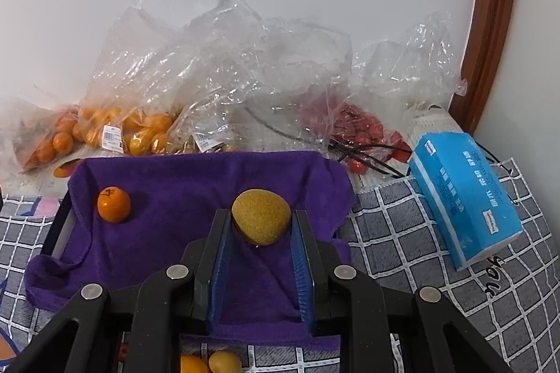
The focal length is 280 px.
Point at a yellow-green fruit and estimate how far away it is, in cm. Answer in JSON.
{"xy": [262, 214], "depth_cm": 11.2}
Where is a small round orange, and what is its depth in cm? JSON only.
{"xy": [113, 202], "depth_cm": 29.0}
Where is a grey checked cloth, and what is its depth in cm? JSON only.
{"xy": [400, 260], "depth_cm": 25.2}
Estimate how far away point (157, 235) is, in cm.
29.1
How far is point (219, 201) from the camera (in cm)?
32.1
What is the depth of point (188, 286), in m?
0.072
